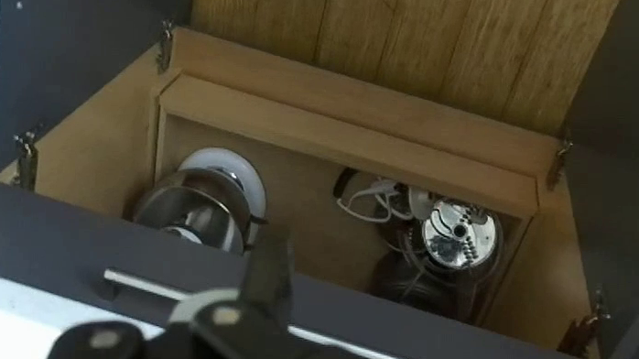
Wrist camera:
Can you tell if the point at 586,280 is more than 2 meters away from the camera?
=> no
Distance between the point at 355,24 and the point at 542,3 please
=> 0.36 meters
how far away is the point at 133,346 from the camera in this shot
=> 0.11 meters
In the actual world, the point at 586,280 is how far from the point at 133,346?
=> 0.90 meters
What's the z-distance of the point at 102,142 from the camera?
=> 1.07 meters
The point at 473,243 — depth?
=> 1.21 meters
